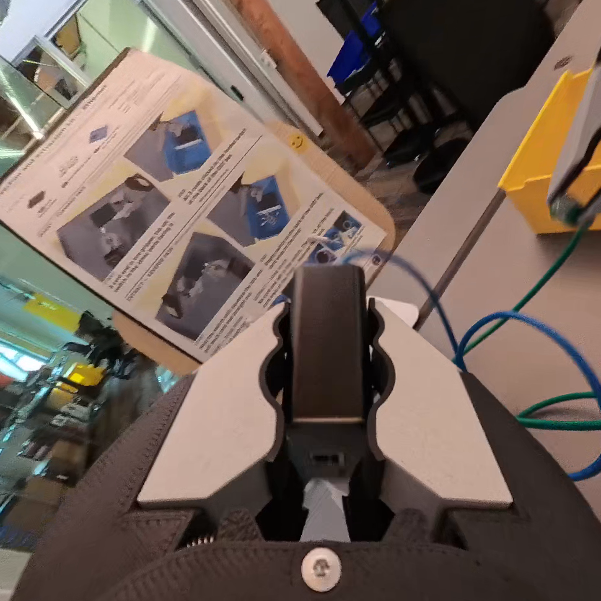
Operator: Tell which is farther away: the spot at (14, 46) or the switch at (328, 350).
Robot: The spot at (14, 46) is further.
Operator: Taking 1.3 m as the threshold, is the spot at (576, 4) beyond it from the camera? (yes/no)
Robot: yes
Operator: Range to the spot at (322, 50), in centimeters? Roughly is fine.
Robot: 482 cm.
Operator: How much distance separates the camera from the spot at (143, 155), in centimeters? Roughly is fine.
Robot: Roughly 44 cm.
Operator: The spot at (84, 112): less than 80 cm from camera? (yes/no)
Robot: yes
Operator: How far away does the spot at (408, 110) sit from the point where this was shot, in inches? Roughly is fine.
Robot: 78 in from the camera.
